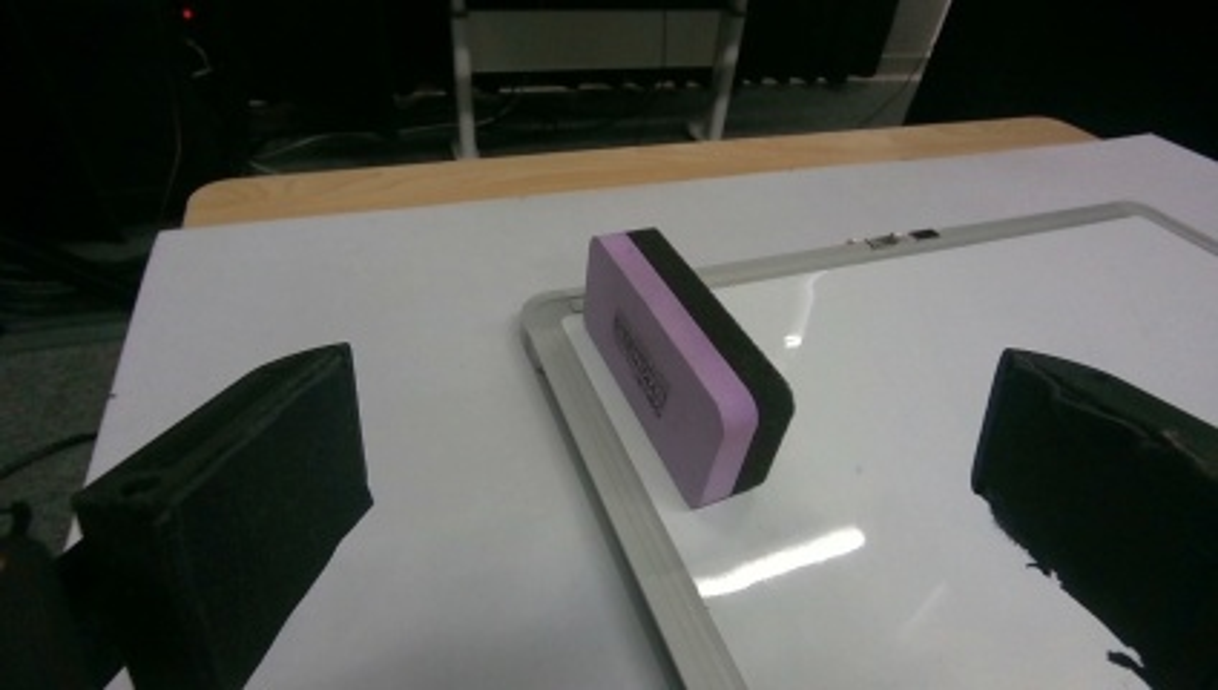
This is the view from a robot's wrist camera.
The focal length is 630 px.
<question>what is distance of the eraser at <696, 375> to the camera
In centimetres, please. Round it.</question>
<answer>20 centimetres</answer>
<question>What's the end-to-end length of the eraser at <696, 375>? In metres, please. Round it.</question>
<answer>0.11 metres</answer>
